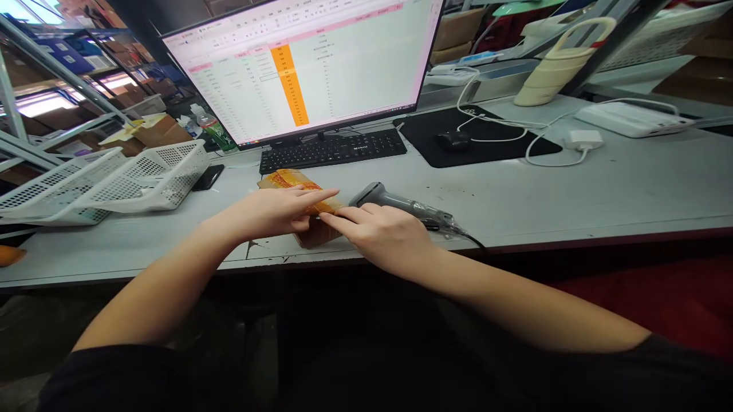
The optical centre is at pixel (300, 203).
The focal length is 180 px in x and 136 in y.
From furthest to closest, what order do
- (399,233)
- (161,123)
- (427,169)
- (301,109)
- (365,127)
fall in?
(161,123), (365,127), (301,109), (427,169), (399,233)

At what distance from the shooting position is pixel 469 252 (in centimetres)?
30.8

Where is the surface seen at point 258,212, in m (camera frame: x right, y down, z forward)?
(-0.048, 0.013, 0.205)

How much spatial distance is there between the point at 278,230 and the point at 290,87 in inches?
18.61

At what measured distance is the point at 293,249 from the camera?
369mm

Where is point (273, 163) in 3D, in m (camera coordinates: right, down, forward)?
(-0.089, -0.178, 0.601)

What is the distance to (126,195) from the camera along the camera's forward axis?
0.687 m

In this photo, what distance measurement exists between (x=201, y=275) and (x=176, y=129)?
0.996 meters

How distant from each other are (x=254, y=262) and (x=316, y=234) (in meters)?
0.152

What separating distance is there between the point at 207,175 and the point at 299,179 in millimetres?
520

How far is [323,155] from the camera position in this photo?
0.557 m

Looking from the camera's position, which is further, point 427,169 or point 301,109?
point 301,109

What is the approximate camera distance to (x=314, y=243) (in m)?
0.342

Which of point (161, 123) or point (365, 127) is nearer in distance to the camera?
point (365, 127)

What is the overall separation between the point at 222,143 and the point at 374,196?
0.712m

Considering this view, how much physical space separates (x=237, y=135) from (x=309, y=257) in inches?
19.83

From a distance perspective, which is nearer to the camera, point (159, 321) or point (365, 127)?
point (159, 321)

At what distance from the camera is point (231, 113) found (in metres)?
0.488

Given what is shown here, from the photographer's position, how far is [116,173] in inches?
26.74

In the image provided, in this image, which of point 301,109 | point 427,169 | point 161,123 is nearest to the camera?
point 427,169

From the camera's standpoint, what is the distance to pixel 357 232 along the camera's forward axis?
19.7 centimetres

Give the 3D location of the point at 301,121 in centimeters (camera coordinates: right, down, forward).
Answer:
(0.4, -31.7, 51.9)

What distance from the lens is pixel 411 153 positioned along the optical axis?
0.496 m
